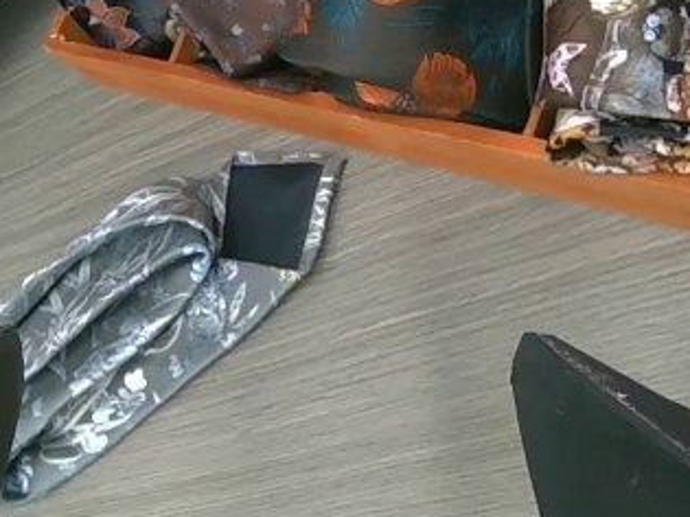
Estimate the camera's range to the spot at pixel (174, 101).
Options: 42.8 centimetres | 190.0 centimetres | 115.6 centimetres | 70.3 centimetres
42.8 centimetres
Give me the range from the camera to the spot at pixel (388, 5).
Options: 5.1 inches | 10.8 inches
10.8 inches
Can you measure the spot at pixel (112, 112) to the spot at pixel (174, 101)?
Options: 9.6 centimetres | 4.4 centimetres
4.4 centimetres
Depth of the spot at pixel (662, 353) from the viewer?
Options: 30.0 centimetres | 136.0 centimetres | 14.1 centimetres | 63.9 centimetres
30.0 centimetres
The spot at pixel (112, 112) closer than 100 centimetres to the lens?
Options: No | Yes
Yes
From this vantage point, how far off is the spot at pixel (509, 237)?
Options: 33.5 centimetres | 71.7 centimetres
33.5 centimetres
